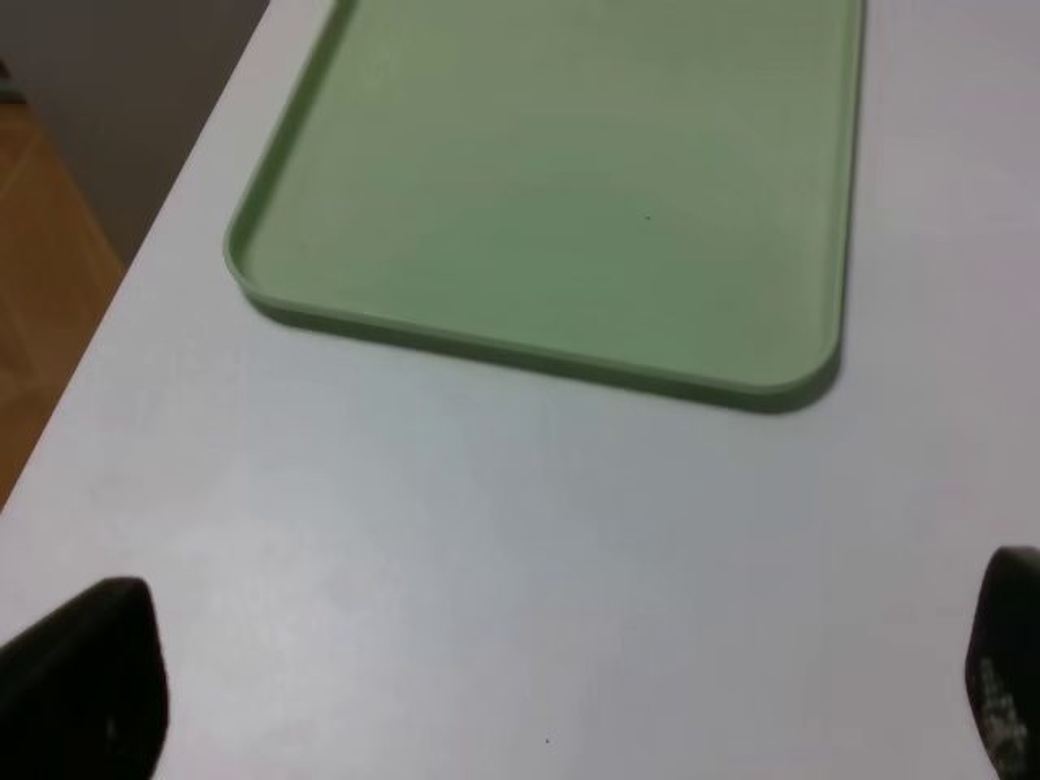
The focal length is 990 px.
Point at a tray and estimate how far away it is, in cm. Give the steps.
Pixel: (576, 187)
Edges: (259, 166), (849, 208)
Span in pixels = √((849 - 259)² + (208 - 166)²) = 591 px
Real span ≈ 26.7 cm
Depth = focal length · real span / span in pixels = 990 · 26.7 / 591 = 44.7 cm
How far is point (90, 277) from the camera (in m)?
1.347
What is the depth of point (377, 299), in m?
0.424
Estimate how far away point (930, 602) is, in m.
0.355
